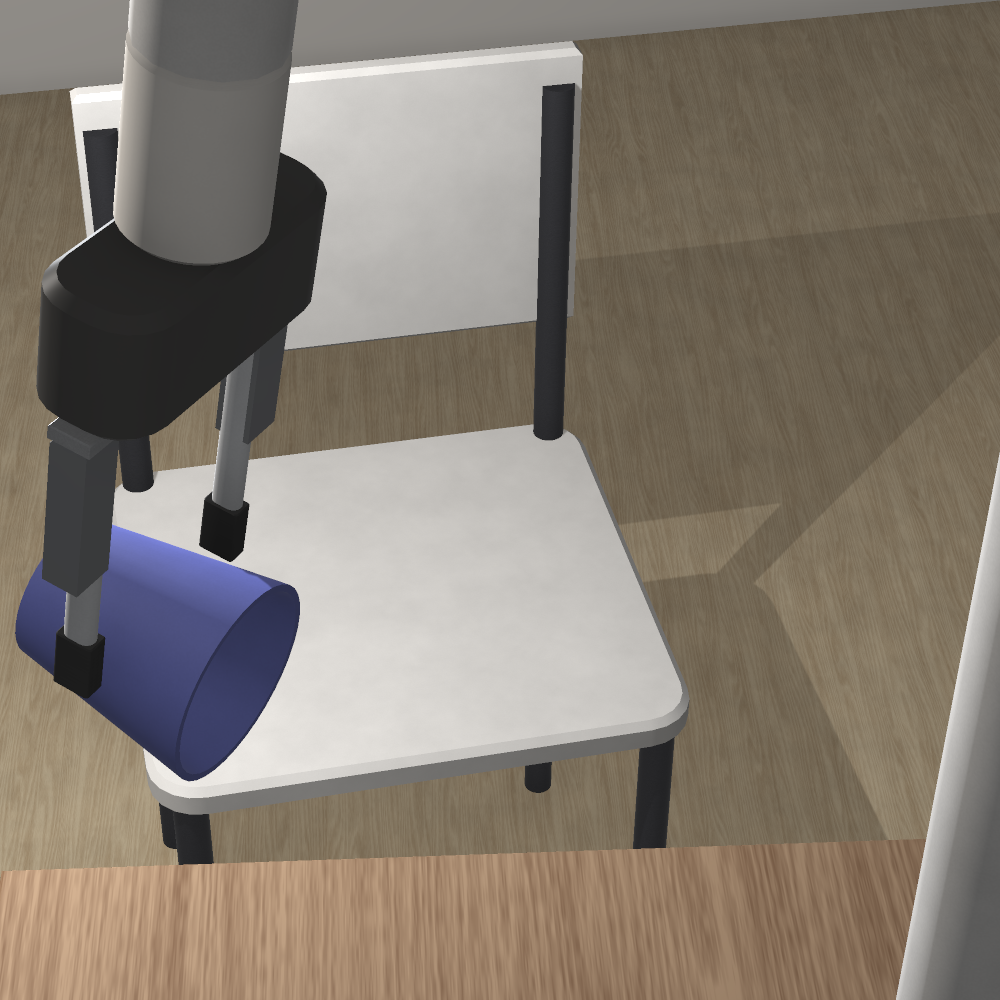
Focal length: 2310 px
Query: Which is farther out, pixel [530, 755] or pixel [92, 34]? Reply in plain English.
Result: Out of pixel [530, 755] and pixel [92, 34], the one further from the camera is pixel [92, 34].
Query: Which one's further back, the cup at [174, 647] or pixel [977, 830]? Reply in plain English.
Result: Of the cup at [174, 647] and pixel [977, 830], the more remote from the camera is the cup at [174, 647].
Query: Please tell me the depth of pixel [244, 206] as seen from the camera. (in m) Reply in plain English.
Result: In this image, the depth of pixel [244, 206] is roughly 0.72m.
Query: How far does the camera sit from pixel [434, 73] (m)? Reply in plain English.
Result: Pixel [434, 73] appears at a camera distance of 1.89m.
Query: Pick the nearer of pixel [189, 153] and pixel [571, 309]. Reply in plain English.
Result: Of pixel [571, 309] and pixel [189, 153], the one nearer the lens is pixel [189, 153].
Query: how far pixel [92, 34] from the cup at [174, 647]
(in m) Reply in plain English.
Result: Going straight from pixel [92, 34] to the cup at [174, 647] covers 2.90m.
